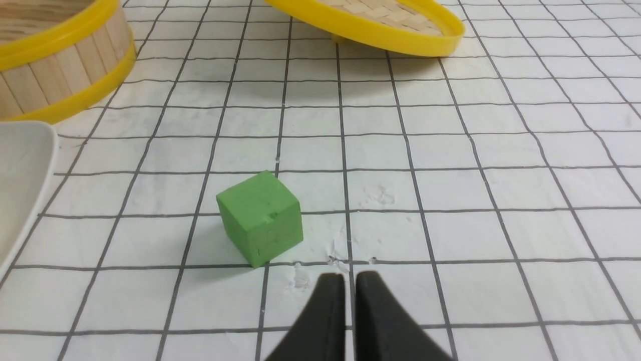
Pixel 308,122 vs pixel 490,340, which is nearer the lens? Return JSON.

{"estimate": "pixel 490,340"}

How much farther from the viewer is pixel 574,83 than pixel 242,242, in mm? Return JSON.

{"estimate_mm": 152}

Check whether pixel 269,159 lies at a greater depth than the green cube near 262,216. Return JSON.

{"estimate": true}

For my depth test, please say which of pixel 372,105 and pixel 590,28 is the farther object. Return JSON.

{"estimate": "pixel 590,28"}

Not the pixel distance, the real one: how far is pixel 308,122 from the green cube near 262,216, in mm? Return JSON.

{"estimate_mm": 140}

Estimate the distance that separates pixel 372,105 and pixel 574,83. (in mm) Return JSON.

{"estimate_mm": 183}

Judging from the image, how far is pixel 242,242 from pixel 590,28, in mm? Return JSON.

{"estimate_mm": 443}

